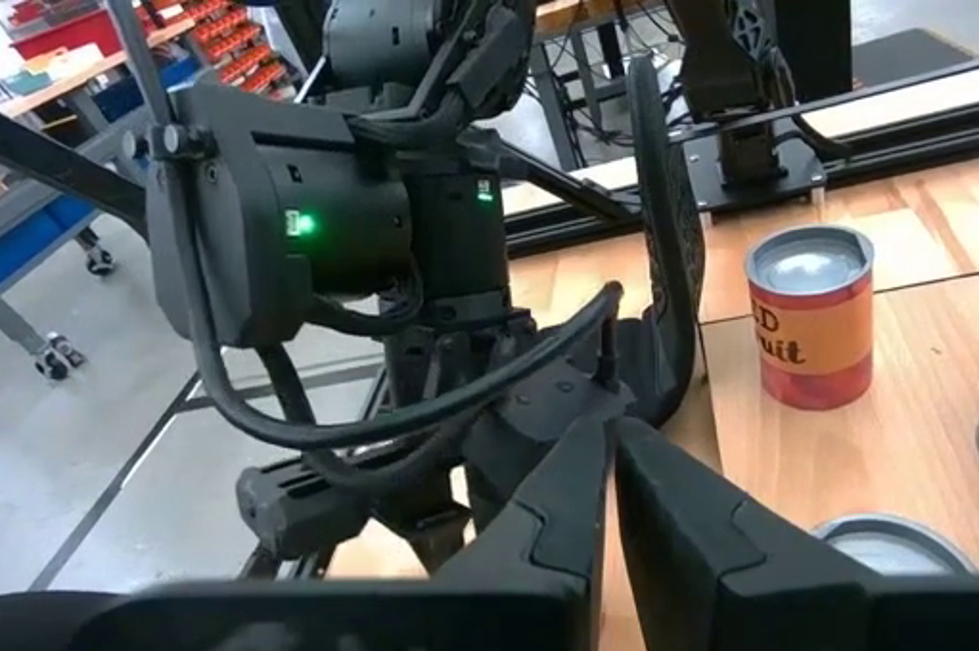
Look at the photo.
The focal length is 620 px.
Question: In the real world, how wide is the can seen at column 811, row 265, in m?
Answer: About 0.058 m.

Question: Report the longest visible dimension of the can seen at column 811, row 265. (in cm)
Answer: About 10.3 cm.

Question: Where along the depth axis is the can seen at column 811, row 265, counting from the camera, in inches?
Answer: About 13.0 in.

